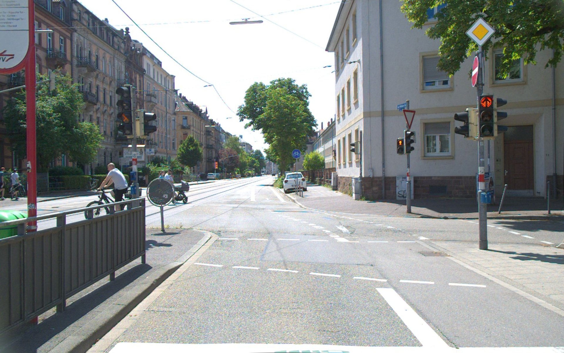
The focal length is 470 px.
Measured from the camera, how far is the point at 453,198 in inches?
852

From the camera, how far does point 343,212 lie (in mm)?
19521

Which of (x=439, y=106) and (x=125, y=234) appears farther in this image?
(x=439, y=106)

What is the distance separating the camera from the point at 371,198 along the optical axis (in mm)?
23008

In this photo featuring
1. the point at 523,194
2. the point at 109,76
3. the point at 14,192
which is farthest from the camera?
the point at 109,76

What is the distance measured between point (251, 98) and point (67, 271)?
56.6 metres

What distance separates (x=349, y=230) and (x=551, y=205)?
9.23 metres

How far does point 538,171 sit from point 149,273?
19.1 meters

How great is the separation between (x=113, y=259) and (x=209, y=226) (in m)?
7.26

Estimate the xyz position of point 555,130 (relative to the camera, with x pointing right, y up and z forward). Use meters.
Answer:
(11.30, 1.73, 19.95)

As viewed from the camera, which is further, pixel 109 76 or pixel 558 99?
pixel 109 76

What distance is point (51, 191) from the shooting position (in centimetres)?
3564

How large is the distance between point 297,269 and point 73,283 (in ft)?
12.2

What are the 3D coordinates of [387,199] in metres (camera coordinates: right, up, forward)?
(4.80, -1.16, 22.65)

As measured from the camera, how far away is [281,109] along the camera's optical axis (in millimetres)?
51289

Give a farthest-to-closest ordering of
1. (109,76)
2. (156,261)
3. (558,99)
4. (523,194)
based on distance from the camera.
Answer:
(109,76) > (523,194) > (558,99) > (156,261)

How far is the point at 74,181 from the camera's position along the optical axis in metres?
38.7

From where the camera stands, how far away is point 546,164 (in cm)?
2022

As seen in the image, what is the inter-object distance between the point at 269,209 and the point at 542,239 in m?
11.5

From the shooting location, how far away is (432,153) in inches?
883

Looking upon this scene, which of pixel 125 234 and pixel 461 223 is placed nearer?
pixel 125 234

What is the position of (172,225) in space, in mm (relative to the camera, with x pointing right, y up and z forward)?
(-3253, -1405, 13520)

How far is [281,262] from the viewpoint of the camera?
27.3ft
